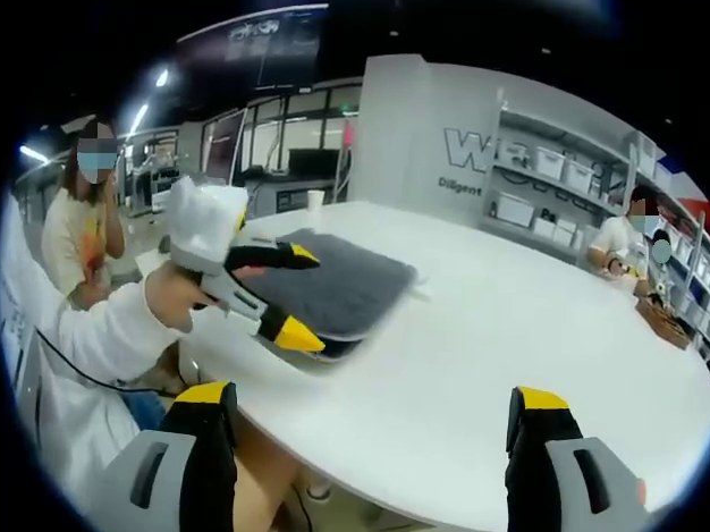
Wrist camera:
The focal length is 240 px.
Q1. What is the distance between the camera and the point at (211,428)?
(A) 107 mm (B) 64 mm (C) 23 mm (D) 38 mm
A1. (B)

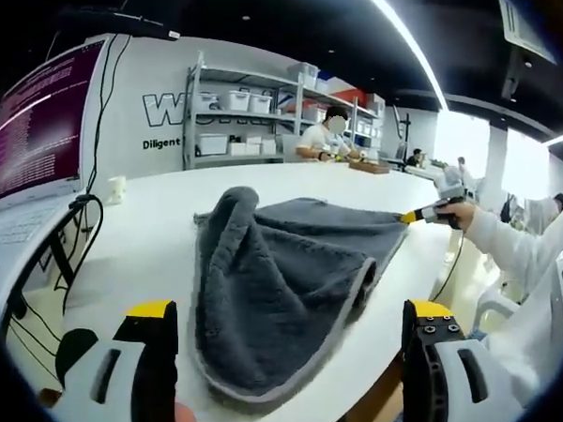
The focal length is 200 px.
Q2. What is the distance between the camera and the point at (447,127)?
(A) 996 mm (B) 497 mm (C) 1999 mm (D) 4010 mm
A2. (D)

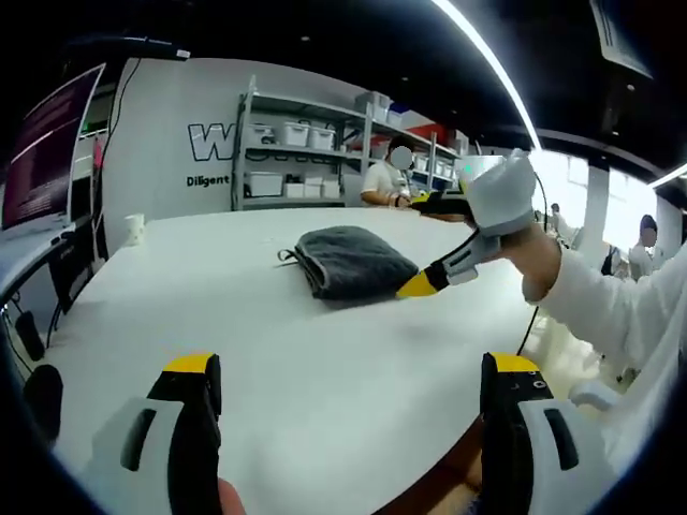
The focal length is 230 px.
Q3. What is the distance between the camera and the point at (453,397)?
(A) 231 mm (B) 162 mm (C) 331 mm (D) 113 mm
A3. (B)

